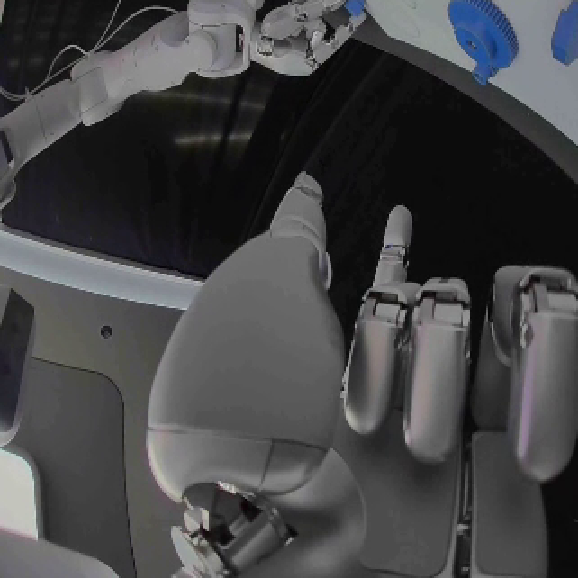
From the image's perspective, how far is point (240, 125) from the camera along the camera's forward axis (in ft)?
3.355

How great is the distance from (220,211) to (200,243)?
24.1 cm

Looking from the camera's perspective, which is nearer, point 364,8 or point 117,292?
point 364,8

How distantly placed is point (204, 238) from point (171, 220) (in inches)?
8.40

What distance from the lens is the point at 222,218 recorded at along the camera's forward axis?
135.6 cm

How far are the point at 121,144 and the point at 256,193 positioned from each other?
28.80 inches

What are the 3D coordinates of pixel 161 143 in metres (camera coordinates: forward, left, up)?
(1.006, 0.626, 0.530)

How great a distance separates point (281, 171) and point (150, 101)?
0.696 m

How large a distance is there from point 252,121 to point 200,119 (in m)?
0.242

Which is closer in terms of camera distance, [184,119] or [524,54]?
[524,54]

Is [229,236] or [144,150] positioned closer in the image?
[144,150]

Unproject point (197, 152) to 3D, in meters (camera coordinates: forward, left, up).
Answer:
(1.072, 0.458, 0.513)

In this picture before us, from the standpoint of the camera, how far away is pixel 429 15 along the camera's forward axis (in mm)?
153

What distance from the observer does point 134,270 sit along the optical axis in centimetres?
147.6

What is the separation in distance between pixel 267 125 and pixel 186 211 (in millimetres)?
591

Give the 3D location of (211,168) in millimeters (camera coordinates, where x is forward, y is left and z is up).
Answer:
(1142, 400, 473)

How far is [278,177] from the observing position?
1.227m

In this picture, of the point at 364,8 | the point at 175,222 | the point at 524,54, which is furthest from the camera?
the point at 175,222

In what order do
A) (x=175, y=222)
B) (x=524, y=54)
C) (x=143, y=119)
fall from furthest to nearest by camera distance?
(x=175, y=222) > (x=143, y=119) > (x=524, y=54)

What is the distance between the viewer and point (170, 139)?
3.298 ft

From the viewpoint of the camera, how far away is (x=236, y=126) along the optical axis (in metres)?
1.028

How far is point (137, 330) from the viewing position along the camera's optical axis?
4.571 ft

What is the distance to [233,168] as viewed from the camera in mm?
1162
